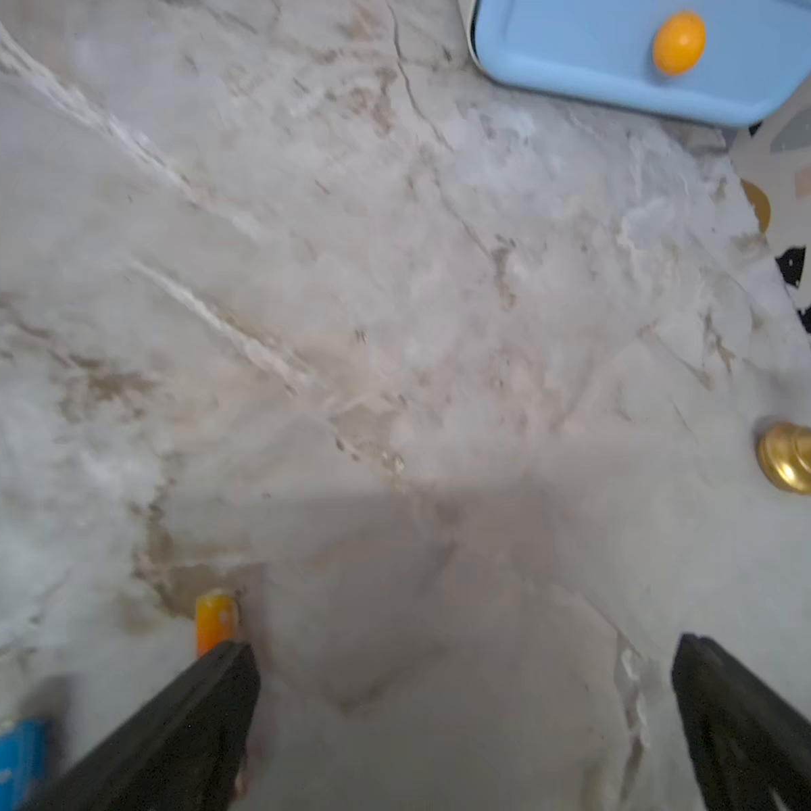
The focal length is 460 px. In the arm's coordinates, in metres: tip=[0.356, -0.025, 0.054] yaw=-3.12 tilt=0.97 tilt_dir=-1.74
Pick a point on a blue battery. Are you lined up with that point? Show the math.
Blue battery: pixel (15, 754)
Spot straight below the gripper: (434, 661)
Gap right in the image: about -0.089 m
Gap up in the image: about -0.016 m
Image right, in the arm's axes = (cos(yaw), sin(yaw)) = (cos(-3.12), sin(-3.12)) = (-1.000, -0.022)
Image up, in the arm's axes = (-sin(yaw), cos(yaw)) = (0.022, -1.000)
Move = gap right * image right + gap up * image up = -0.089 * (-1.000, -0.022) + (-0.016) * (0.022, -1.000) = (0.089, 0.018) m
New position = tip + move = (0.356, -0.025) + (0.089, 0.018) = (0.445, -0.007) m
Length of the move = sqrt(0.089^2 + 0.018^2) = 0.091 m
Lined up (within 0.02 m)? 0.091 >= 0.02, so no
